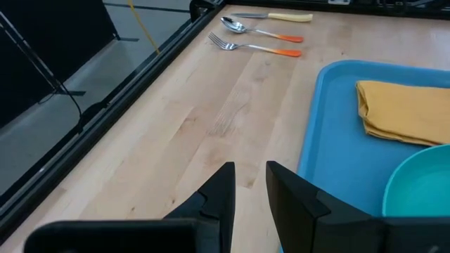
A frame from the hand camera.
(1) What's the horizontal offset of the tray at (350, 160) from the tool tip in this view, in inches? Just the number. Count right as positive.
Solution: 6
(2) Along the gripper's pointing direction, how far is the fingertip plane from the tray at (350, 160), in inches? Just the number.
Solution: 7
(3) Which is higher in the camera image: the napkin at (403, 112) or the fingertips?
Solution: the napkin at (403, 112)
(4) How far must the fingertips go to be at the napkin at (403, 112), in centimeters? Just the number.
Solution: 34
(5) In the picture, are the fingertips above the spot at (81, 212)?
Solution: yes
